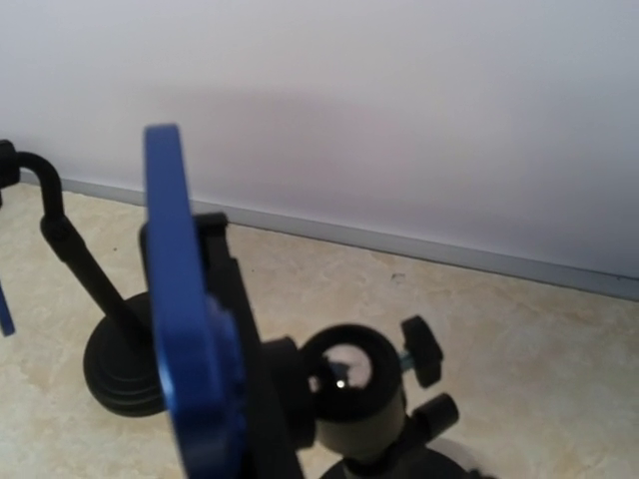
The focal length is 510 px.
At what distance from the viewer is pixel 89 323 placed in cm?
43.0

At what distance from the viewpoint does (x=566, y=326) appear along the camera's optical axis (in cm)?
34.1

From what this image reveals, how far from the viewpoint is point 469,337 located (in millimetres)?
353

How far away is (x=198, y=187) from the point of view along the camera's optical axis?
1.718 ft

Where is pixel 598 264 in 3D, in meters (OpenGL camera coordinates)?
(0.229, -0.020, -0.378)

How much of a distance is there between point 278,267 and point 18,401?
0.823 feet

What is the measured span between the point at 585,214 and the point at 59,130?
55.3 cm

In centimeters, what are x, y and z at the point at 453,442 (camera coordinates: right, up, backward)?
(8.8, -12.8, -30.2)

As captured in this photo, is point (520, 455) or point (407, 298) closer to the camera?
point (520, 455)

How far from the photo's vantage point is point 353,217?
45.9cm

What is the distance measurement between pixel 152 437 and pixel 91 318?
14.3 centimetres

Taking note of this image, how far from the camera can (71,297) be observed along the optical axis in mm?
457

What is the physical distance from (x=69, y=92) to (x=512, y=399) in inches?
19.81

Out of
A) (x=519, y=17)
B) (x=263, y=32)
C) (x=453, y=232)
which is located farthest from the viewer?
(x=453, y=232)

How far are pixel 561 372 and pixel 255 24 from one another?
324 mm

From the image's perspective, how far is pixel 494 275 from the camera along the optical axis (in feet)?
1.264

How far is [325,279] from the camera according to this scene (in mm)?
415

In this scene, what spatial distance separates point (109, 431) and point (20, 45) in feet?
1.317

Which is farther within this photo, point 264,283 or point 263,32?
point 264,283

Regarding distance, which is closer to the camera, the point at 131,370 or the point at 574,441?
the point at 574,441

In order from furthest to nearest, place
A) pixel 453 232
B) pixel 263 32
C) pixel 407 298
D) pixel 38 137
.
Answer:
pixel 38 137, pixel 453 232, pixel 407 298, pixel 263 32

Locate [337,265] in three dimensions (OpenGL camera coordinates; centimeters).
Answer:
(2.0, -2.2, -42.3)

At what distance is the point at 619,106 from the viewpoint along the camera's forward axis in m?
0.280
